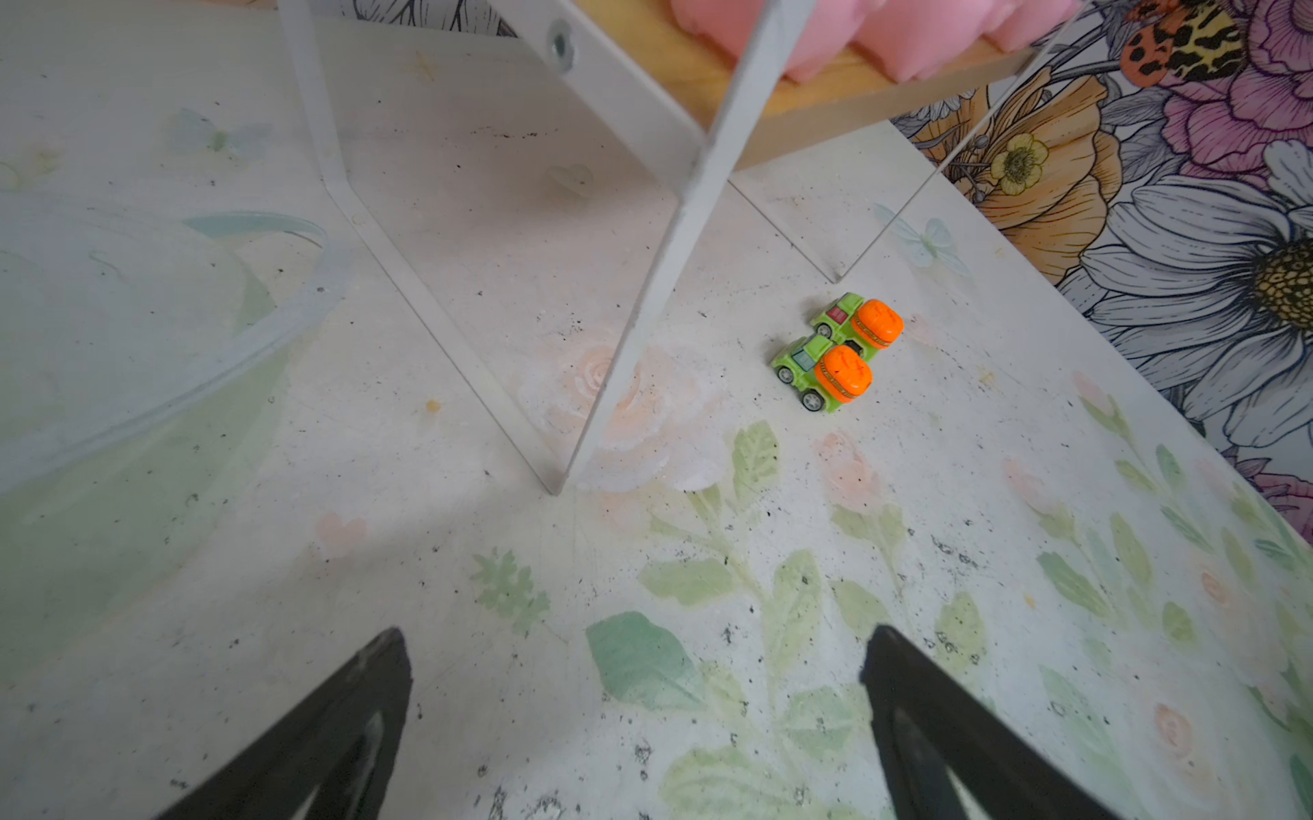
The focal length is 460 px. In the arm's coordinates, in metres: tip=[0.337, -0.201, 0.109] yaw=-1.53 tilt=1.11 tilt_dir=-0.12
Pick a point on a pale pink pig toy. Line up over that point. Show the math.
Pale pink pig toy: pixel (918, 32)
Going straight down, the gripper lands at: (555, 698)
Gap right in the picture: about 0.052 m
Gap up in the picture: about 0.127 m
Picture right, in the arm's axes = (cos(yaw), sin(yaw)) = (cos(-1.53), sin(-1.53)) = (0.041, -0.999)
Picture up, in the arm's axes = (-sin(yaw), cos(yaw)) = (0.999, 0.041)
Move = gap right * picture right + gap up * picture up = 0.052 * (0.041, -0.999) + 0.127 * (0.999, 0.041) = (0.129, -0.047) m
New position = tip + move = (0.337, -0.201) + (0.129, -0.047) = (0.466, -0.248) m
Distance to move = sqrt(0.129^2 + (-0.047)^2) = 0.137 m
Lined up before moving (within 0.02 m)? 0.137 >= 0.02, so no
